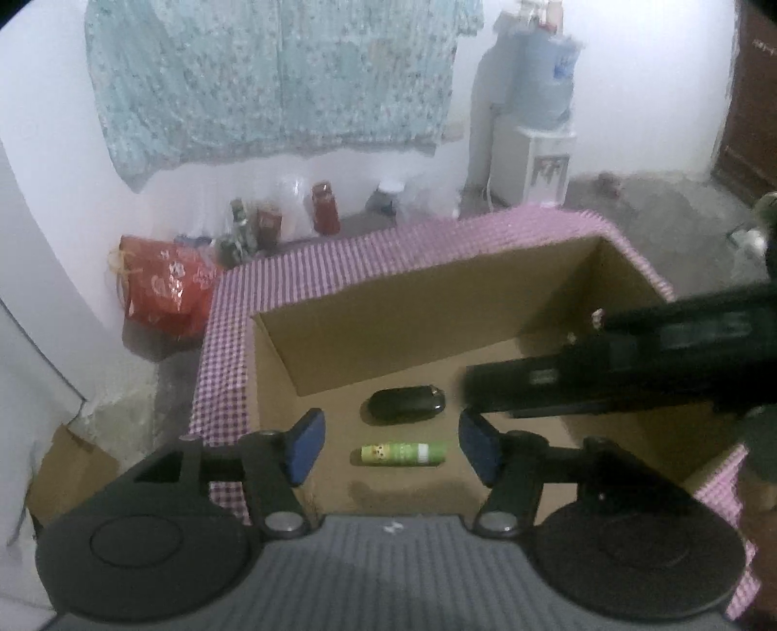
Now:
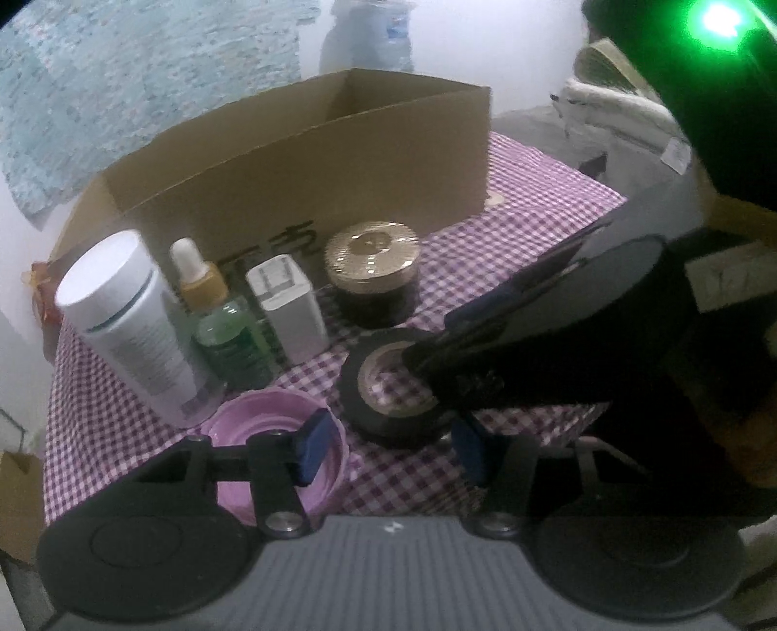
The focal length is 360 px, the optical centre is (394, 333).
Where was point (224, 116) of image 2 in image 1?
[460, 272]
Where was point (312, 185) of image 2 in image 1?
hidden
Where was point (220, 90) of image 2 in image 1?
[364, 89]
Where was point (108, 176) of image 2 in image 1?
[282, 322]
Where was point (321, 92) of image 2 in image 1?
[573, 257]
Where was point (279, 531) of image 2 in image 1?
on the gripper
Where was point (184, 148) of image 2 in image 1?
[399, 304]
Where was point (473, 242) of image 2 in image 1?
hidden
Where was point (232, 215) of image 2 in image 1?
hidden
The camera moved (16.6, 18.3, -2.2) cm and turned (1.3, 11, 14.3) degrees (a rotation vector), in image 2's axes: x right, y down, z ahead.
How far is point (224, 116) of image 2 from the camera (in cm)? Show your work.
Match in image 1: (460, 272)
Lens distortion: too large to triangulate
Depth by eye ≈ 29.7 cm
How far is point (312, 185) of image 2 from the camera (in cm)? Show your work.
Match in image 1: hidden, so can't triangulate
Depth by eye ≈ 18.9 cm
